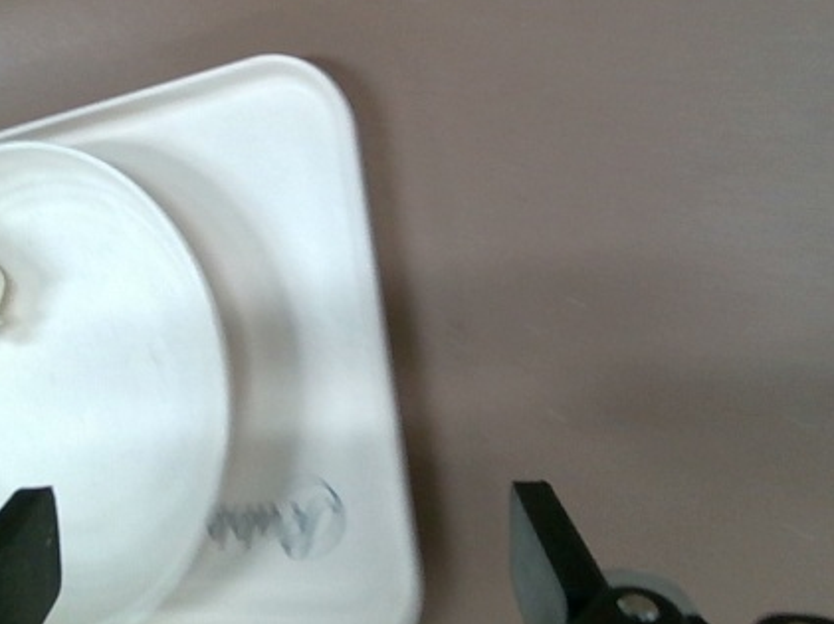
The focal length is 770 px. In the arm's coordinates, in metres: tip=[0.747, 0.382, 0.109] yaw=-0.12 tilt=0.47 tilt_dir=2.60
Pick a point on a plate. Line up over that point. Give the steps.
Plate: pixel (96, 395)
Spot straight below the gripper: (437, 412)
Error right in the picture ≈ -0.145 m
Error up in the picture ≈ 0.000 m
Picture right, in the arm's axes = (cos(yaw), sin(yaw)) = (cos(-0.12), sin(-0.12)) = (0.993, -0.120)
Picture up, in the arm's axes = (-sin(yaw), cos(yaw)) = (0.120, 0.993)
Move = error right × picture right + error up × picture up = -0.145 × (0.993, -0.120) + 0.000 × (0.120, 0.993) = (-0.144, 0.017) m
Goal = tip + move = (0.747, 0.382) + (-0.144, 0.017) = (0.603, 0.399) m
Length of the move = √((-0.144)² + 0.017²) = 0.145 m
Already lined up (within 0.02 m)? 0.145 ≥ 0.02, so no
